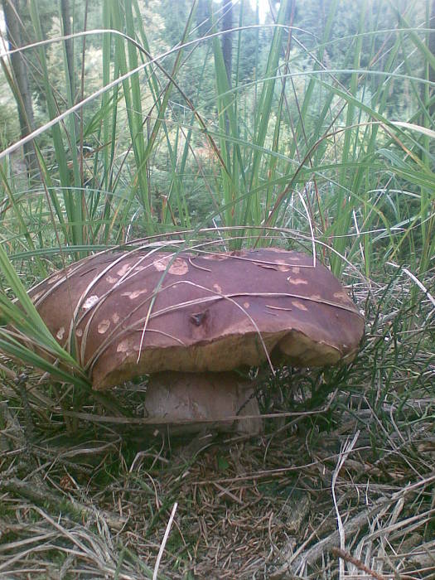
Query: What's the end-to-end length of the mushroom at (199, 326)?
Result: 17.7 centimeters
